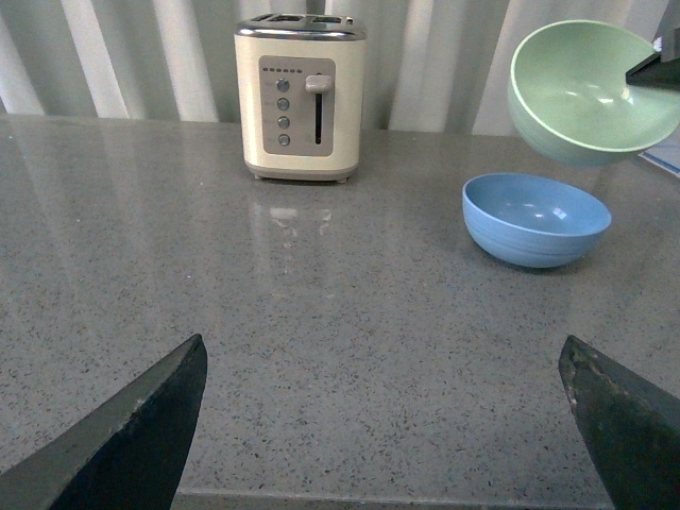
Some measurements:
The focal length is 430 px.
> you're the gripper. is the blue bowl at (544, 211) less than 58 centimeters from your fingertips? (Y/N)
Y
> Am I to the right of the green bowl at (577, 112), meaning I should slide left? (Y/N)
N
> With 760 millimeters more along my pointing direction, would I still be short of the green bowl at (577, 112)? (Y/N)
N
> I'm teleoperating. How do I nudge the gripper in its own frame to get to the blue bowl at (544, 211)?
right 21.0 centimeters, then down 11.0 centimeters, then forward 33.8 centimeters
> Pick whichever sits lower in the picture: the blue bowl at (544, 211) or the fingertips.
the fingertips
